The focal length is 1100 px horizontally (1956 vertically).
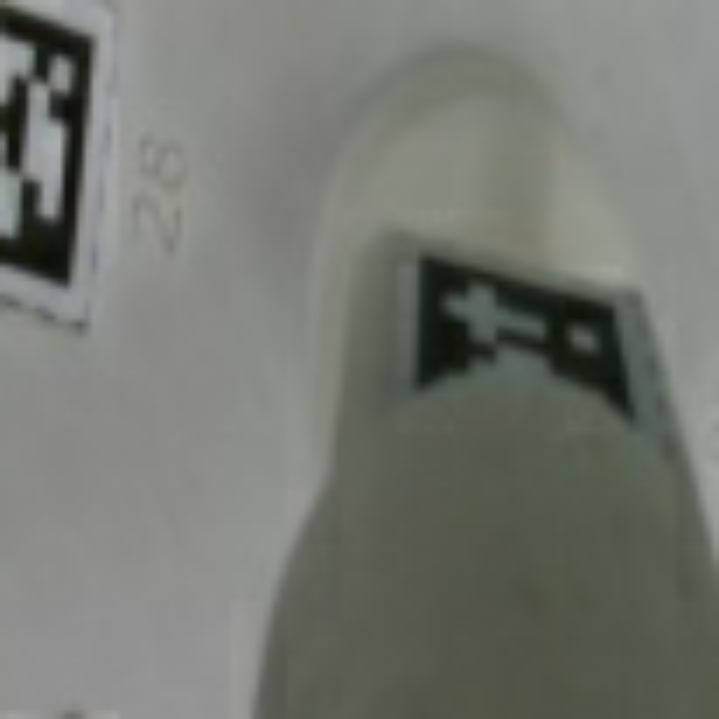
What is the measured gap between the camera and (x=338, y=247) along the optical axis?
155 millimetres

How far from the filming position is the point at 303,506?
0.162 meters

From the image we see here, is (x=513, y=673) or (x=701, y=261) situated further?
(x=701, y=261)

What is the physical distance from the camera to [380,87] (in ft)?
0.501

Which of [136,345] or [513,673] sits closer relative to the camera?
[513,673]

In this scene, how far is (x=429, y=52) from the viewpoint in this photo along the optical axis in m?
0.152

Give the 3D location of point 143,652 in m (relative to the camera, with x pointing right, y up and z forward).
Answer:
(-0.031, -0.024, 0.164)

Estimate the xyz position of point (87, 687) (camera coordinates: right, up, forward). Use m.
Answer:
(-0.039, -0.026, 0.165)

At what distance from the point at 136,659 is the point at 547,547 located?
0.323ft

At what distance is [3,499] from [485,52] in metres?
0.076

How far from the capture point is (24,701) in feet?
0.541

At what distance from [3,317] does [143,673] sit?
0.035m

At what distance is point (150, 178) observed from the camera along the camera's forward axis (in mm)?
154

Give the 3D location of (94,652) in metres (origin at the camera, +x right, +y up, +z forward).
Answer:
(-0.038, -0.023, 0.164)

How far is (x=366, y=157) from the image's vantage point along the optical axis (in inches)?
6.05

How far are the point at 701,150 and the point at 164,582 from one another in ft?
0.279

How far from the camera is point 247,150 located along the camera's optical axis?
0.154 meters

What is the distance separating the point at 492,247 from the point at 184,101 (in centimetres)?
4.3

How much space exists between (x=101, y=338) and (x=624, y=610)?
0.322ft

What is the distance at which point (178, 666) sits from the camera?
0.541ft
